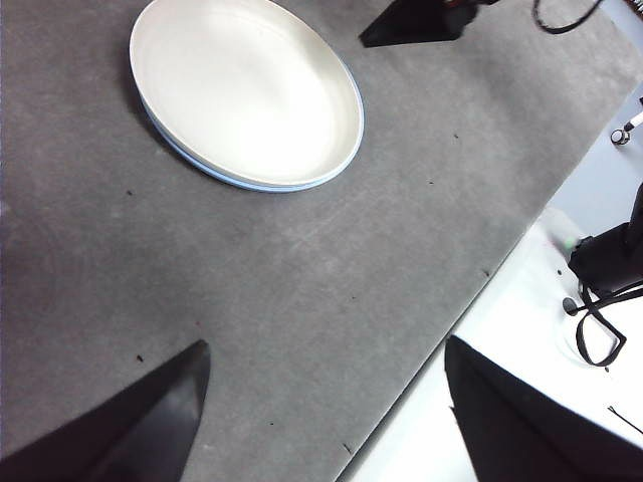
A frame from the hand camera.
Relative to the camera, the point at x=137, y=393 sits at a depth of 9.2 centimetres.
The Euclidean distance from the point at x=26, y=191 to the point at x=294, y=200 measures 19.6 centimetres.
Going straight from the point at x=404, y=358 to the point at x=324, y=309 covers 8.0 centimetres.
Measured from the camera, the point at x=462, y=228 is 46.3 centimetres away.
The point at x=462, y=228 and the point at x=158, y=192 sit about 29.0 centimetres from each other.
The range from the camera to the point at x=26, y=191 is 31.2 centimetres.
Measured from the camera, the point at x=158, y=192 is 35.0 centimetres away.
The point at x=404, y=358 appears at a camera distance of 37.9 centimetres.
